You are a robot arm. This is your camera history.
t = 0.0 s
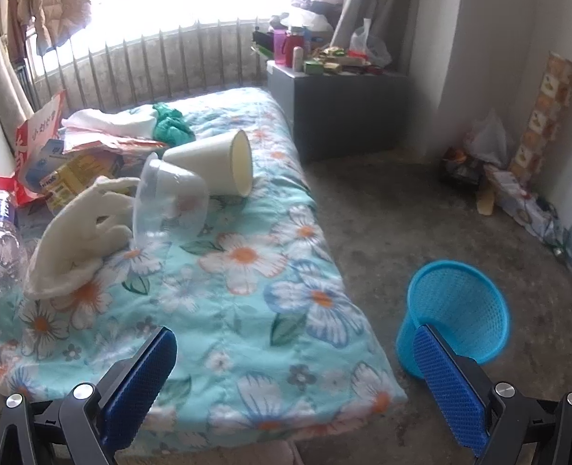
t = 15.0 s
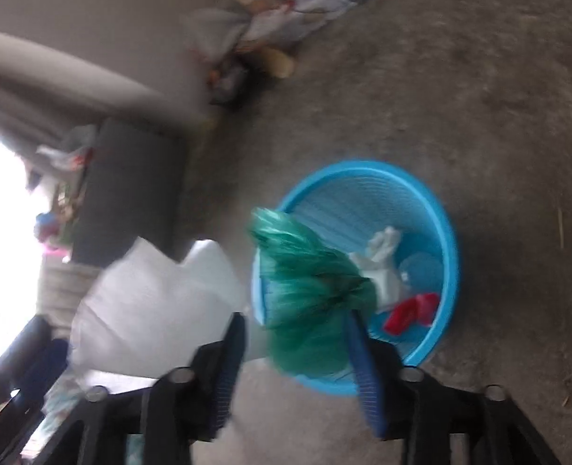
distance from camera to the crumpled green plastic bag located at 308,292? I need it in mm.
129 mm
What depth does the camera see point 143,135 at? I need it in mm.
1020 mm
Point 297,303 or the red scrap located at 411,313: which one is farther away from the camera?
the red scrap located at 411,313
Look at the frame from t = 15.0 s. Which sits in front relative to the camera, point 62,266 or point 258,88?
point 258,88
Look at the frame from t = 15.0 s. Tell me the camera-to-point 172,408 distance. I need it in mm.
61 mm
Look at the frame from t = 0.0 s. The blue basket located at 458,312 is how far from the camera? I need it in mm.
628 mm
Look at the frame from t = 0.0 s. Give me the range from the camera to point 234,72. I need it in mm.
2127 mm
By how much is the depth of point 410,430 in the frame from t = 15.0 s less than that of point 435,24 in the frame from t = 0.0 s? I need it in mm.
880 mm
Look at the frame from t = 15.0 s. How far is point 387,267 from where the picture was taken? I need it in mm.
425 mm
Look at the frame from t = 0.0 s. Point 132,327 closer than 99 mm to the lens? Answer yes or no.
no
